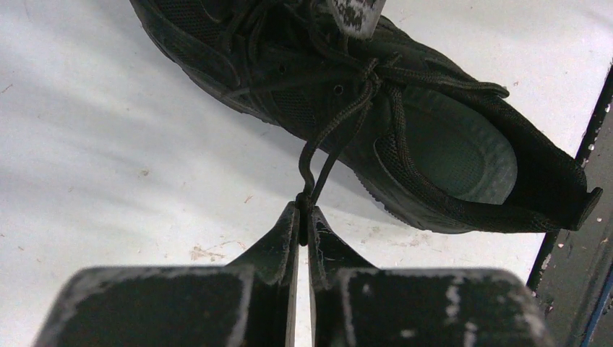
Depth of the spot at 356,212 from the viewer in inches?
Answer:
9.6 in
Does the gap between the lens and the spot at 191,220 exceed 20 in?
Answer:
No
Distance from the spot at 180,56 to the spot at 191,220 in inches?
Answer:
4.6 in
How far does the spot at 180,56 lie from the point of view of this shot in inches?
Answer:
7.0 in
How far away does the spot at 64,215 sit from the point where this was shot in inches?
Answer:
8.9 in
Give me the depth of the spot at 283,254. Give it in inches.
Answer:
3.4 in
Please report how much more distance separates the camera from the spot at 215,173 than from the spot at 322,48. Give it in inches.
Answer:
3.7 in
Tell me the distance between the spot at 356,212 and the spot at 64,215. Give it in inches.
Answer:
8.6 in
